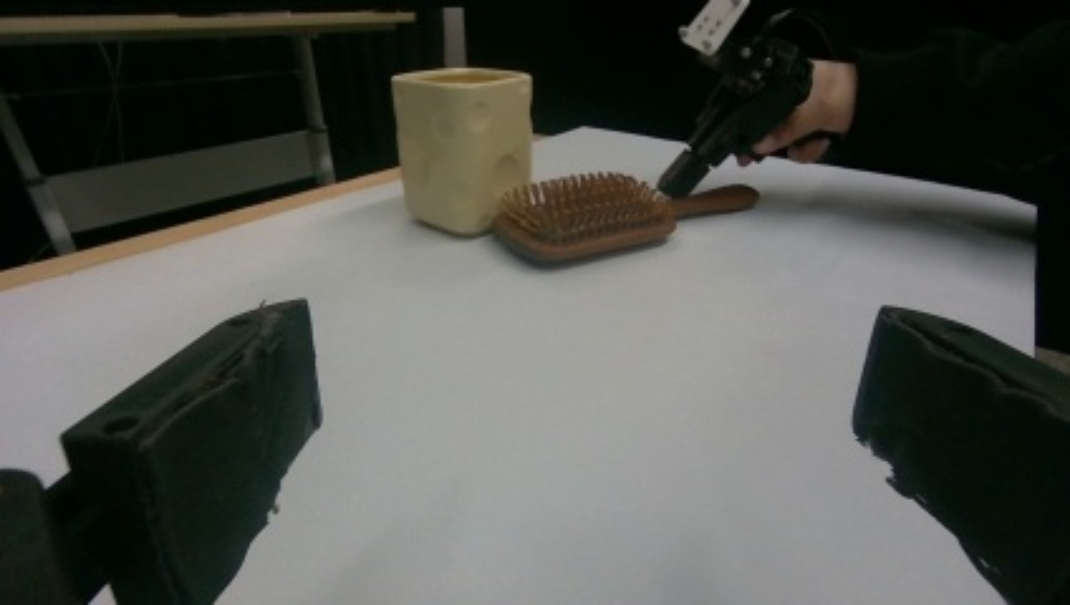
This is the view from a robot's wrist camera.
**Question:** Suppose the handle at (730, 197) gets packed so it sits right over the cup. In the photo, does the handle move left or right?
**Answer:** left

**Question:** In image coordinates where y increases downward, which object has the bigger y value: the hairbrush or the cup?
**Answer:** the hairbrush

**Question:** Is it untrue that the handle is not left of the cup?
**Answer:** no

